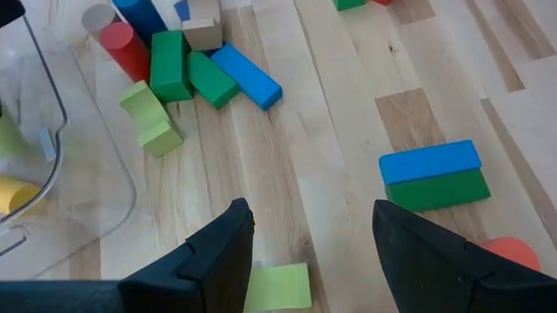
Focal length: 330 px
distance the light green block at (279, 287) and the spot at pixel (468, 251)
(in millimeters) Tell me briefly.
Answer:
Straight line: 189 millimetres.
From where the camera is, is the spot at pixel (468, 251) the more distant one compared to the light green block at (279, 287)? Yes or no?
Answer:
no
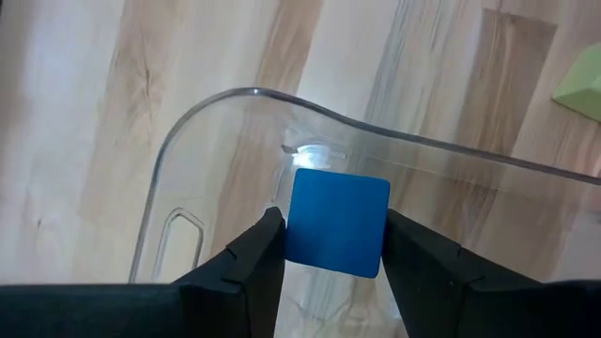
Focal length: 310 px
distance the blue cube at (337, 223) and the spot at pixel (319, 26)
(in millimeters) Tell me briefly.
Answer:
Straight line: 145 millimetres.
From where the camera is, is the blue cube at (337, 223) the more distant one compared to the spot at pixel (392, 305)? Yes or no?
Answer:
no
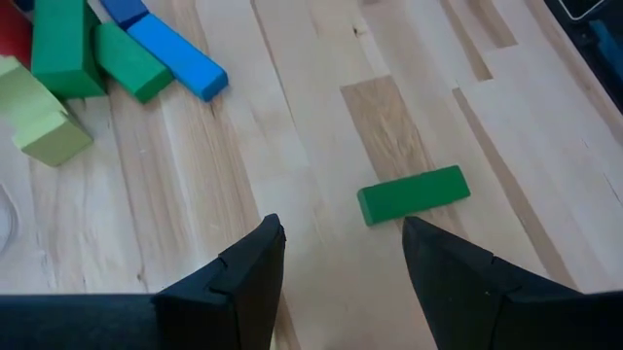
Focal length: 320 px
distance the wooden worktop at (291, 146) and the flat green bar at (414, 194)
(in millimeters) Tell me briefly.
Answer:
Straight line: 92 millimetres.
